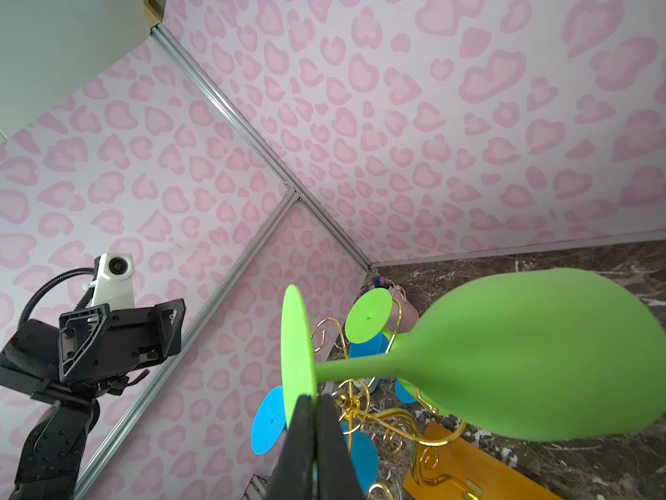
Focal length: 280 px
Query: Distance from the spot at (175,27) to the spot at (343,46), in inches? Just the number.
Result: 19
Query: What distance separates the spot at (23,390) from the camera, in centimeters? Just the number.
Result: 30
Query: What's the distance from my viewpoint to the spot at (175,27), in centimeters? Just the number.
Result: 71
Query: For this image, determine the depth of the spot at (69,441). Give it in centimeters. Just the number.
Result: 31
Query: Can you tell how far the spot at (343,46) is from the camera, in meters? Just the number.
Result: 0.57
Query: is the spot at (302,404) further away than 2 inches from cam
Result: Yes
